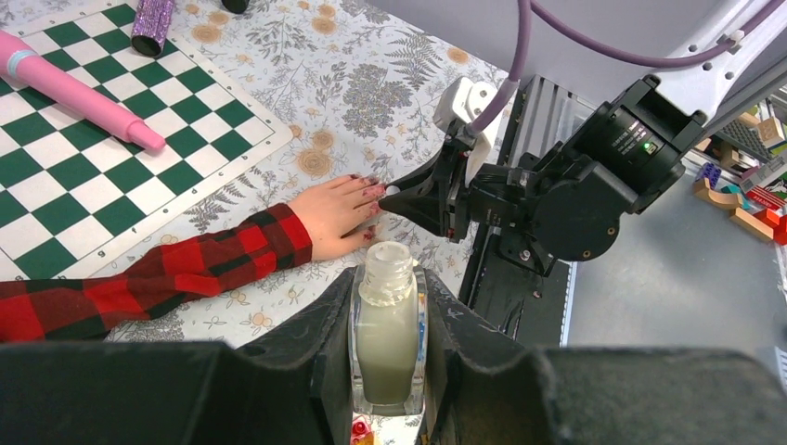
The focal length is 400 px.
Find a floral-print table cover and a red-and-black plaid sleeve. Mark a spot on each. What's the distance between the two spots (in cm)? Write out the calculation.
Floral-print table cover: at (348, 71), depth ≈ 62.0 cm
Red-and-black plaid sleeve: at (53, 310), depth ≈ 31.9 cm
Offset in the image plane ≈ 37.0 cm
Depth offset = 62.0 − 31.9 = 30.1 cm
Total distance = √(offset in the image plane² + depth offset²) = √(37.0² + 30.1²) = 47.7 cm
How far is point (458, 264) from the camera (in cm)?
51.1
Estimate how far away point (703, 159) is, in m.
0.773
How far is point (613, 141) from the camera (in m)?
0.316
